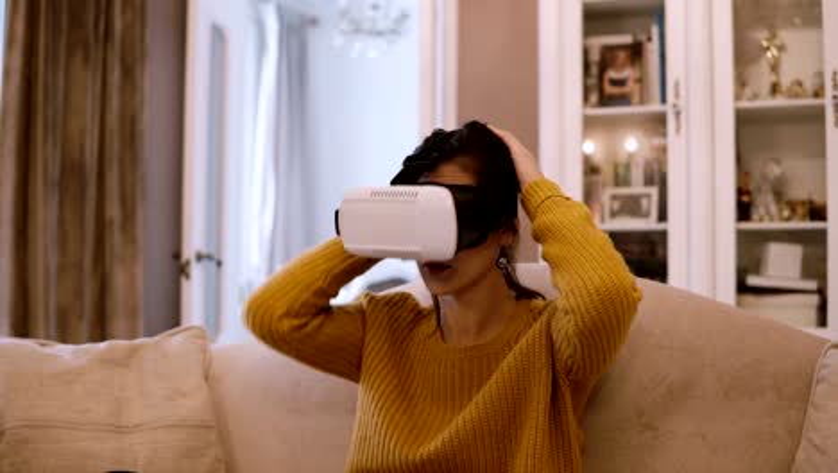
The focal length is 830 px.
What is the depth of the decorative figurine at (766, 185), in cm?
261.3
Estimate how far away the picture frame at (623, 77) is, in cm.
272.7
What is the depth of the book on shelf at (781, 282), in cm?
256.6
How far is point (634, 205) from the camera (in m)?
2.69
